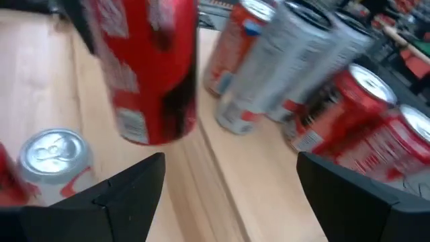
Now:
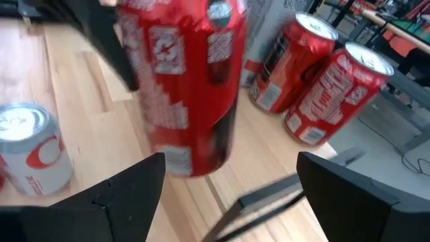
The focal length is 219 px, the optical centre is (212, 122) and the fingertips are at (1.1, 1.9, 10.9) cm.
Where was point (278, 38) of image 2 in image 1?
[327, 87]
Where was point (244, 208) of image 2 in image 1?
out of view
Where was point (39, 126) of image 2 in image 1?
[76, 157]
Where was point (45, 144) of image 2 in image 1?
[80, 176]
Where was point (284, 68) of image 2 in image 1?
[329, 119]
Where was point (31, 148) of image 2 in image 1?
[68, 181]
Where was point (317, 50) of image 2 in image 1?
[369, 108]
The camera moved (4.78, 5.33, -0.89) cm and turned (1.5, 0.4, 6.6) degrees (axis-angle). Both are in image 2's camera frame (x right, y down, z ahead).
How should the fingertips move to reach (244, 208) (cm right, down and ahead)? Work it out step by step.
Match in image 1: out of view, so can't triangulate
Depth ~ 17.8 cm
Right of the camera = (x - centre x) * depth / focal length = (244 - 212) * 17.8 / 219 = 2.6 cm
Down from the camera = (y - centre y) * depth / focal length = (208 - 122) * 17.8 / 219 = 7.0 cm
From the fingertips = (right, down, depth) - fingertips = (2.6, 7.0, 17.8) - (1.1, 1.9, 10.9) = (1.5, 5.1, 6.9) cm
Between the fingers? no
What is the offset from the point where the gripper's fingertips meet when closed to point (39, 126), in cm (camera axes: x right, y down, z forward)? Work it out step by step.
Match in image 1: (76, 157)
Lens distortion: small
Without the rotation = (76, 157) rotated by (-1.5, -0.4, -6.6) degrees = (78, 179)
Parallax in y = 179 - 126 = 53 px
Pixels from centre = 179 - 122 = 57 px
Depth = (focal length * move down - pixels from centre * move ahead) / parallax = (219 * 5.33 - 57 * (-0.89)) / 53 = (1167.27 - (-50.73)) / 53 = 1218 / 53 = 23.0 cm
Right of the camera ~ -18.5 cm
Down from the camera ~ 0.4 cm
From the fingertips = (right, down, depth) - fingertips = (-18.5, 0.4, 23.0) - (1.1, 1.9, 10.9) = (-19.6, -1.5, 12.1) cm
Between the fingers? no
